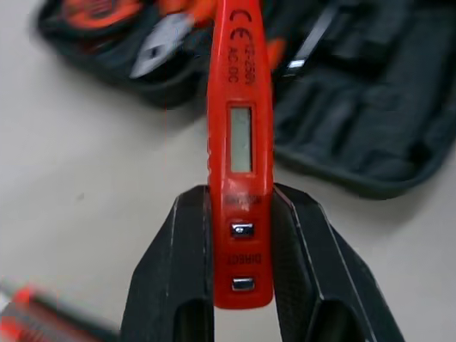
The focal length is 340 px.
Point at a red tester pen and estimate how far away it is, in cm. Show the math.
Position in the image: (242, 103)
Opposite edges: (209, 154), (272, 154)
Apparent size = 272 - 209 = 63 px
True size ≈ 1.7 cm
Depth = focal length * true size / apparent size = 340 * 1.7 / 63 = 9.2 cm
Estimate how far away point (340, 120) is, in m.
0.197
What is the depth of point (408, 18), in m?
0.214
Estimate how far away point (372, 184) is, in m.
0.180
